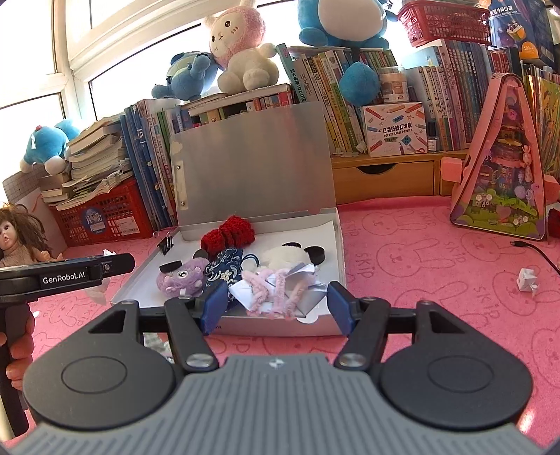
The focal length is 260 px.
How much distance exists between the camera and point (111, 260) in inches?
7.10

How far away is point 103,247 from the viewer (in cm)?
56.1

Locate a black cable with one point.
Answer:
[531, 246]

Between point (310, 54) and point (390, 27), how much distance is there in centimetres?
21.8

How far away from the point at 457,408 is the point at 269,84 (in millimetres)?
538

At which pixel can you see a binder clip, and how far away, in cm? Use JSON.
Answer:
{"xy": [168, 243], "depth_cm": 43.5}

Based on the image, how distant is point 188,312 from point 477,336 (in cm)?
9.5

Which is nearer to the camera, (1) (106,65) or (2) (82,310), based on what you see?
(2) (82,310)

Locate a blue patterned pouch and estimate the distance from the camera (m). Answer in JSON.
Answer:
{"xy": [224, 266], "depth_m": 0.304}

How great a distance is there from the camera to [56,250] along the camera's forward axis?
22.59 inches

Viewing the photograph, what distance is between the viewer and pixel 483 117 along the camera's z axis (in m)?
0.286

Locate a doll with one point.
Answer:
(21,235)

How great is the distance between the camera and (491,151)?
10.57 inches

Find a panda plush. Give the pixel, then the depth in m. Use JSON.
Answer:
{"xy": [287, 256], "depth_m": 0.302}

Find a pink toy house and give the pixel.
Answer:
(504, 165)

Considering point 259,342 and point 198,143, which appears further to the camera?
point 198,143

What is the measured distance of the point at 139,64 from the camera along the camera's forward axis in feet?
2.013

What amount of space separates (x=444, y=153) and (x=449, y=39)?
252mm

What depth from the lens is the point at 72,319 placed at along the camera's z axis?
310mm

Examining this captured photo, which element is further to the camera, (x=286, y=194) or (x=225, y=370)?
(x=286, y=194)

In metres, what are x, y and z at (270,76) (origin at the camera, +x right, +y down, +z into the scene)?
(-0.012, -0.292, 0.464)

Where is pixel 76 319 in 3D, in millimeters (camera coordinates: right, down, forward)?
(-325, 158, 309)

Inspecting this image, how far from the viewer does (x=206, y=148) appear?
48.2cm
